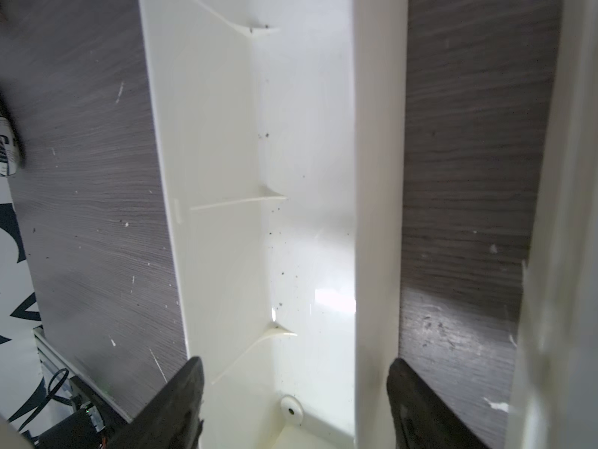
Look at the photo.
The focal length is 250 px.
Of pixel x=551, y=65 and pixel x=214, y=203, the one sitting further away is pixel x=214, y=203.
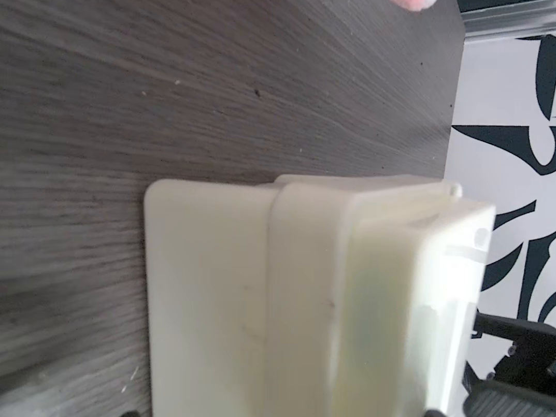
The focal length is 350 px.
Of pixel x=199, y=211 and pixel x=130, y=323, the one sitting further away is pixel x=130, y=323.
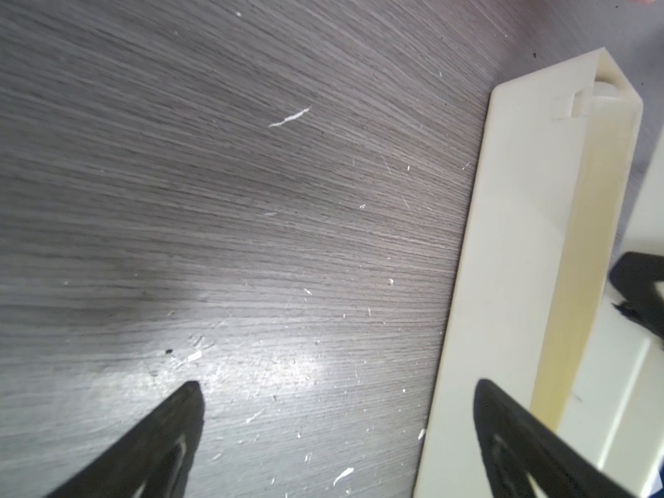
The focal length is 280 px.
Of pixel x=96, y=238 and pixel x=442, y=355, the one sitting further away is pixel x=442, y=355.
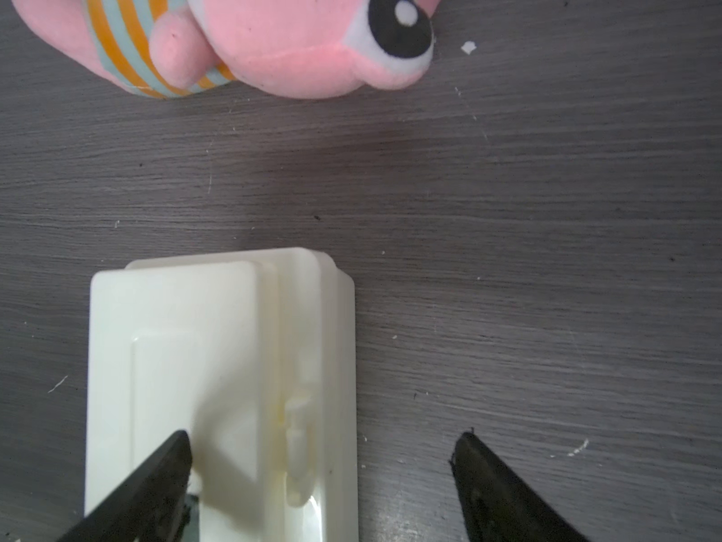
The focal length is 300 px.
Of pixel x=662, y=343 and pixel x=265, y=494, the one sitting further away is pixel x=662, y=343.
